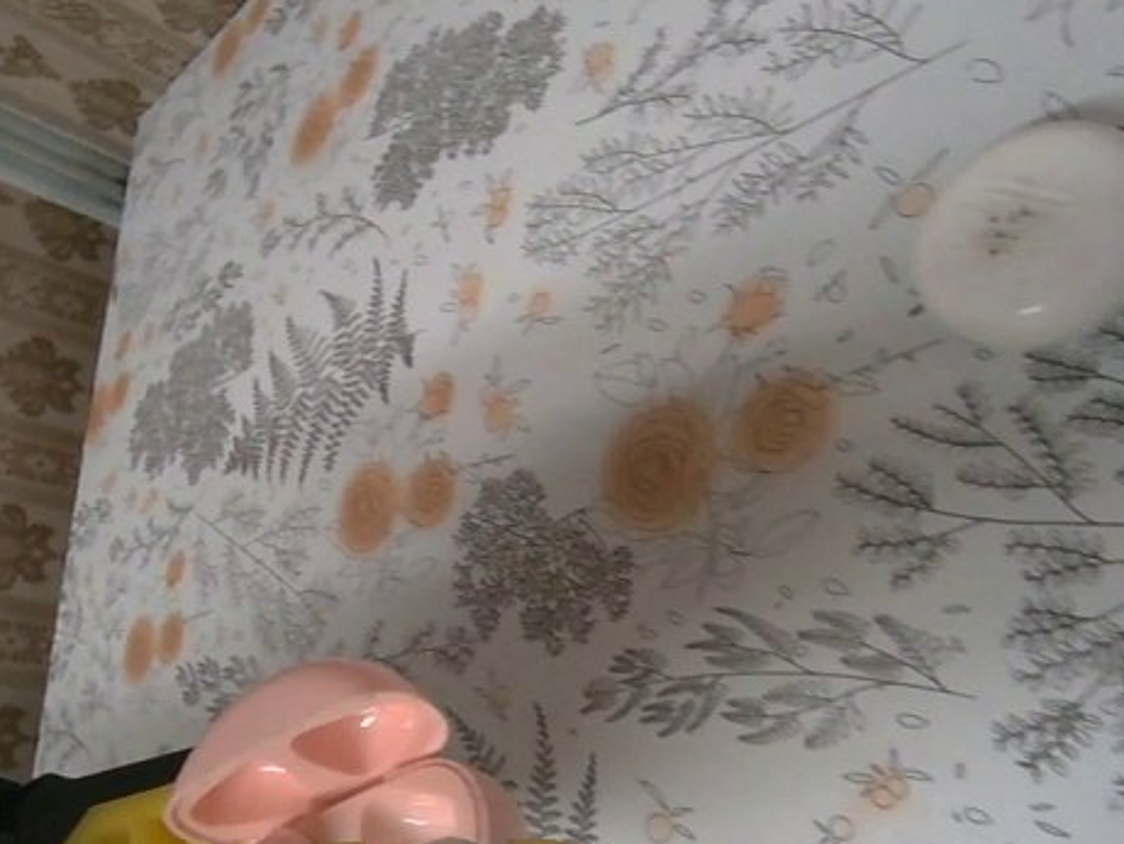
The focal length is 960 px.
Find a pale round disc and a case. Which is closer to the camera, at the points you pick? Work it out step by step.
Pale round disc: pixel (1044, 230), depth ~ 19.7 cm
Case: pixel (374, 796), depth ~ 14.2 cm
Compare the depths: 14.2 < 19.7
Closer: case
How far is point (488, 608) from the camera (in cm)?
33.3
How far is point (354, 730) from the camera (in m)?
0.139
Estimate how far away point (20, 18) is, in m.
0.664
